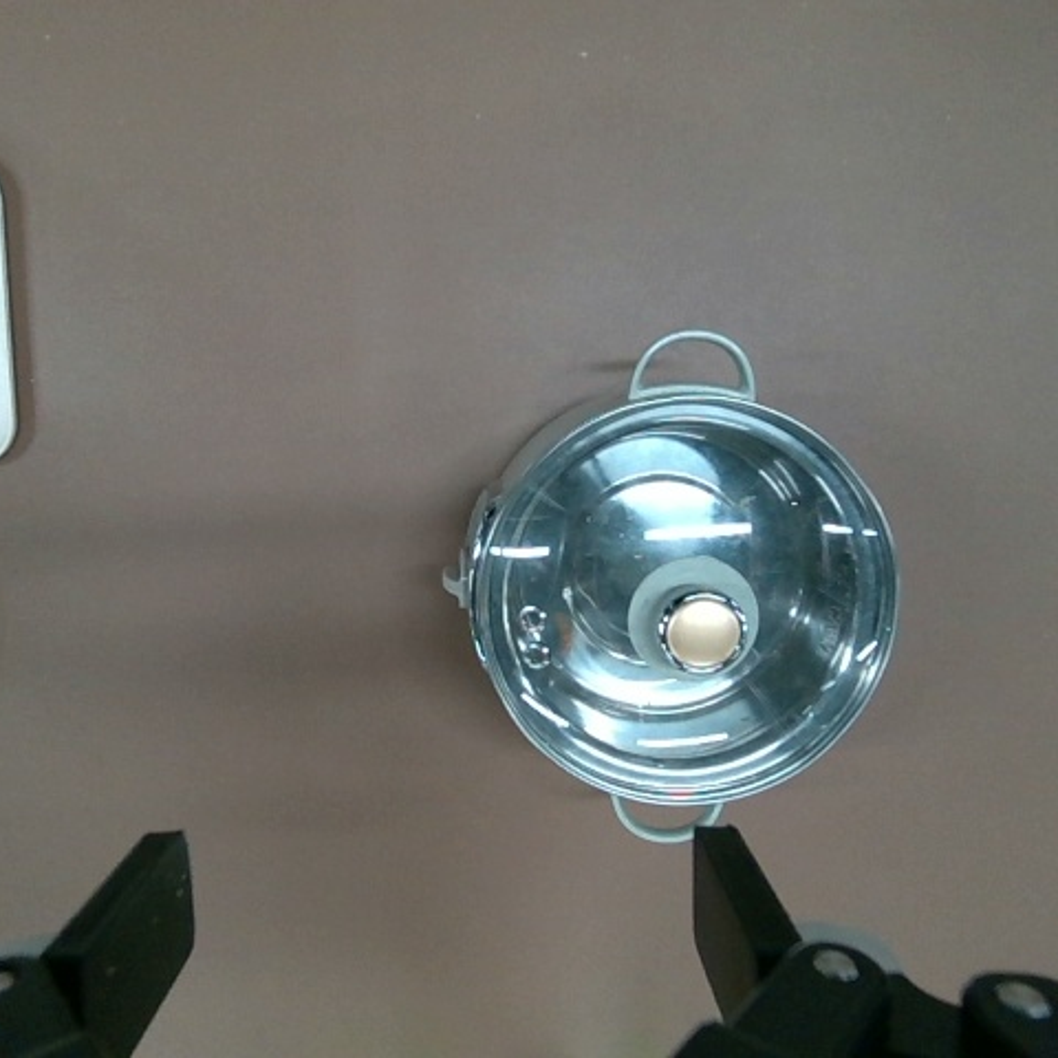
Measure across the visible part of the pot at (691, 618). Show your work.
Physical size ≈ 24.0 cm
Edge pixels: (527, 737), (832, 450)
Size in the image = sqrt((832 - 527)^2 + (737 - 450)^2) = 419 px
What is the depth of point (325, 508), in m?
0.62
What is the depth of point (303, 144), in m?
0.58
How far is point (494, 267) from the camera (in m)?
0.59
